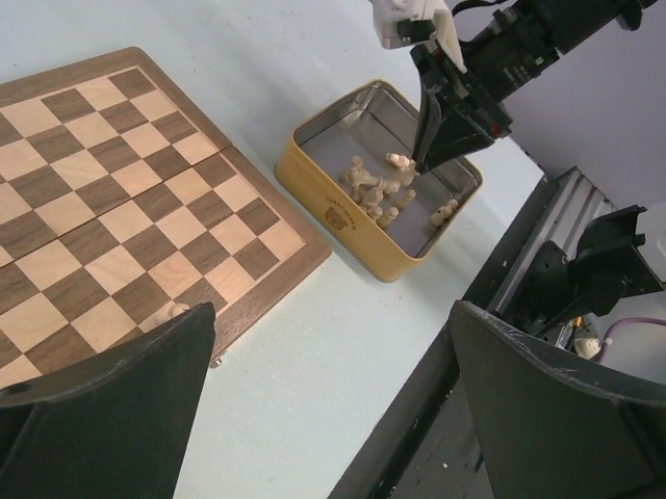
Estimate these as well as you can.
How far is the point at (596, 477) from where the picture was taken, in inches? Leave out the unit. 2.6
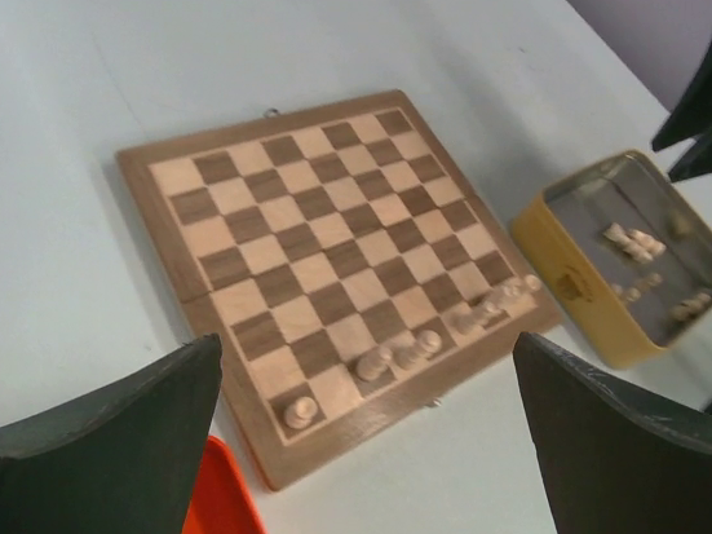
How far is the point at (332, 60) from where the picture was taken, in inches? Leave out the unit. 21.8
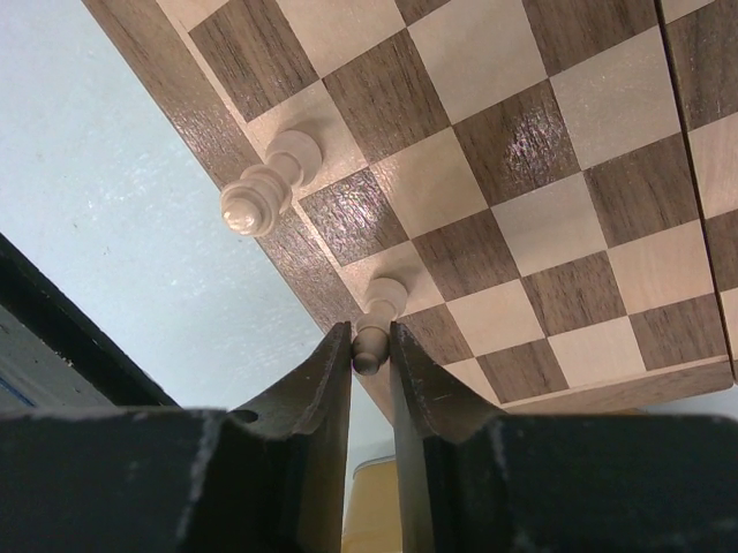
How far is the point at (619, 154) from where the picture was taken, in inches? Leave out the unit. 5.3
